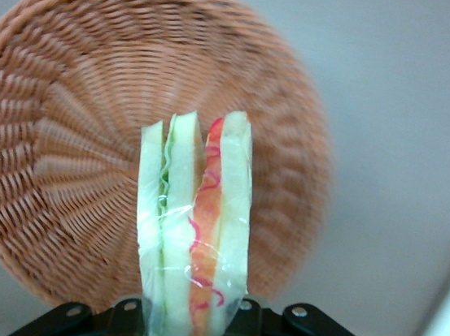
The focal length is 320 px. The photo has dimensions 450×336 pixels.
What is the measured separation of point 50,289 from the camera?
0.28 m

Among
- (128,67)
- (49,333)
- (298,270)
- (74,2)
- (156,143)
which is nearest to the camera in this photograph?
(49,333)

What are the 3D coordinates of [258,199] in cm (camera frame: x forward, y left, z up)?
(28.9, -3.1, -3.0)

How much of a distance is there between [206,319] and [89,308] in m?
0.04

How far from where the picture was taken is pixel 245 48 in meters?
0.24

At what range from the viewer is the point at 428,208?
0.993ft

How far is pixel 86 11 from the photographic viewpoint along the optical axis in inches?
9.17

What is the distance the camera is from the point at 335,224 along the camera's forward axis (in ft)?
1.01

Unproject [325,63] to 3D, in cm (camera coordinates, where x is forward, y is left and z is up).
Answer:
(27.6, -8.7, 9.1)

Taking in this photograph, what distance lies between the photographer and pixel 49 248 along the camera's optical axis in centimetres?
28.9

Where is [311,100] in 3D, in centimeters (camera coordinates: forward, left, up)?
(22.7, -6.2, 4.8)

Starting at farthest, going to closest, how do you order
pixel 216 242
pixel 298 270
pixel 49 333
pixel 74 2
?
1. pixel 298 270
2. pixel 74 2
3. pixel 216 242
4. pixel 49 333

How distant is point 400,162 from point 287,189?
11.5cm

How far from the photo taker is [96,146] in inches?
11.14

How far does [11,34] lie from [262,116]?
196 mm

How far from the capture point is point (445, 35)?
27.1 cm

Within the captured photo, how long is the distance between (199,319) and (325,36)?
0.25 metres

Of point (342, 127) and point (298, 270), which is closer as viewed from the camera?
point (342, 127)

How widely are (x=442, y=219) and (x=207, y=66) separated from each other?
0.27 metres

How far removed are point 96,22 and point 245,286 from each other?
0.744ft

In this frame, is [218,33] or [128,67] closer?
[218,33]

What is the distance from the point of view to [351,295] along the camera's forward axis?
32.3 cm

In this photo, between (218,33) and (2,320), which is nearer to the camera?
(218,33)
